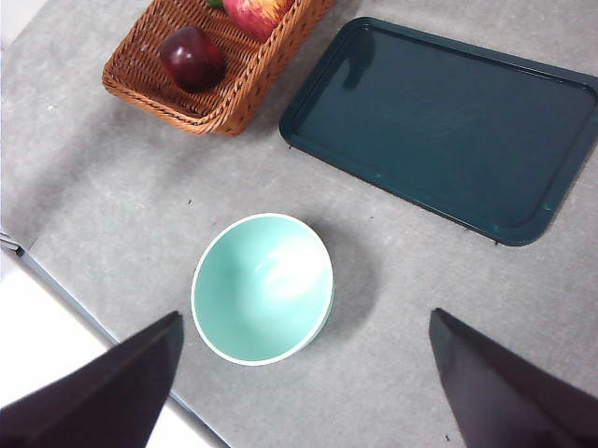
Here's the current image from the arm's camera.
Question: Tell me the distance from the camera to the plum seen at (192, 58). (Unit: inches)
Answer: 17.6

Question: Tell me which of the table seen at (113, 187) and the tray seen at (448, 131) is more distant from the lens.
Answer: table

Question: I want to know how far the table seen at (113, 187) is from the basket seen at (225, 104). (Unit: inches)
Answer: 7.4

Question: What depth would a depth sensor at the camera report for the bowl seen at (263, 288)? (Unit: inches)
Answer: 15.2

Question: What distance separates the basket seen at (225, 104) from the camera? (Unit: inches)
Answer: 15.8

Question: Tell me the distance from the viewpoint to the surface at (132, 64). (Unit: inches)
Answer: 19.4

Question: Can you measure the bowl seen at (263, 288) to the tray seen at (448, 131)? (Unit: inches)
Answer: 8.7

